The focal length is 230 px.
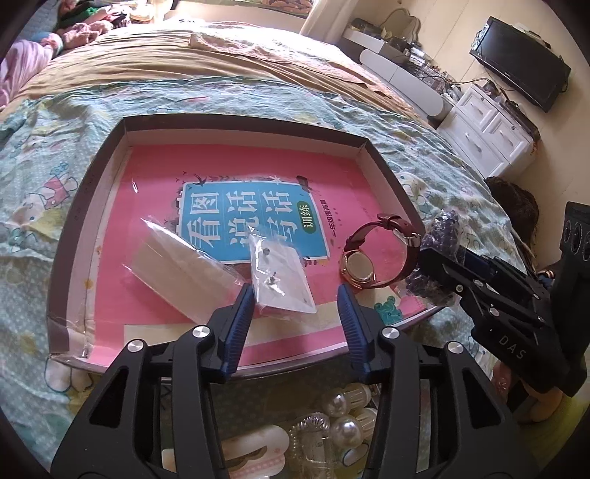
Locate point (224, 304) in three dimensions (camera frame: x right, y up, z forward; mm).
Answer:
(-44, -43, 132)

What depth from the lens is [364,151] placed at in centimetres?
28.1

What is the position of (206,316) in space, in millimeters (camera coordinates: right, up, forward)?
(-56, -51, 131)

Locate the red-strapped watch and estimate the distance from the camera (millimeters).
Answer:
(376,258), 208 millimeters

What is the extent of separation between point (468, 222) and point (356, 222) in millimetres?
278

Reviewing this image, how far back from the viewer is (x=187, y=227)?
0.533ft

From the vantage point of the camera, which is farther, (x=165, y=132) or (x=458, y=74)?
(x=458, y=74)

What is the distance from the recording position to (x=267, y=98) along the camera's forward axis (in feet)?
1.13

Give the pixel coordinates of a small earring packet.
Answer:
(280, 280)

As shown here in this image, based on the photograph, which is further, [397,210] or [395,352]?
[397,210]

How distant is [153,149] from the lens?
19.5cm

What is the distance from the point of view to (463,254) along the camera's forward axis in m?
0.14

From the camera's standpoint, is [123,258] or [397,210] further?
[397,210]

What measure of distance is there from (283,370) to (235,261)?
0.09m

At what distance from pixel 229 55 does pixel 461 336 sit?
73.8cm

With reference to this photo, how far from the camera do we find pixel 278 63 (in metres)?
0.50

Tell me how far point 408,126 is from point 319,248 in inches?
19.92

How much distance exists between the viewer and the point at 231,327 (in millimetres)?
79

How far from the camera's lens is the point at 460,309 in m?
0.21
